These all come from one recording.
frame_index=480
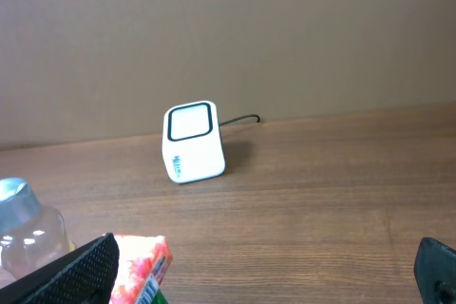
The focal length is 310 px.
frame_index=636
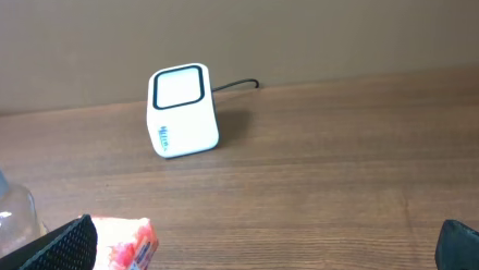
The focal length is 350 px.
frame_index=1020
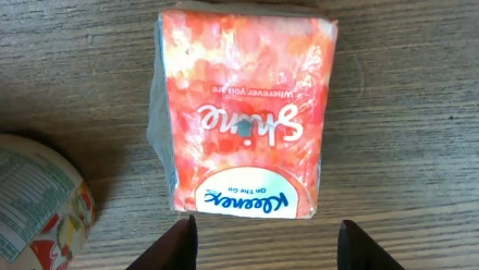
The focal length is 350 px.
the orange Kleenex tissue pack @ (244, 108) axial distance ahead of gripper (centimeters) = 1.9
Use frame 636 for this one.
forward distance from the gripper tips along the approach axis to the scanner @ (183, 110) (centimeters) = 34.7
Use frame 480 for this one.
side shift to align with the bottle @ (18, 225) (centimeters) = left by 16.6
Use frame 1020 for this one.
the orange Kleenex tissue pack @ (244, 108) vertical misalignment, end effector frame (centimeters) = up by 2.9
